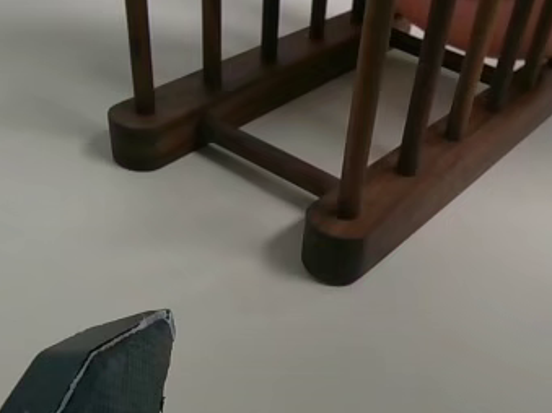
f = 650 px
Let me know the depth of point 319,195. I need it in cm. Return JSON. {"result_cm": 23}
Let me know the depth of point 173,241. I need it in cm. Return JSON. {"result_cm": 21}
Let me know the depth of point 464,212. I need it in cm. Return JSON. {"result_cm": 24}
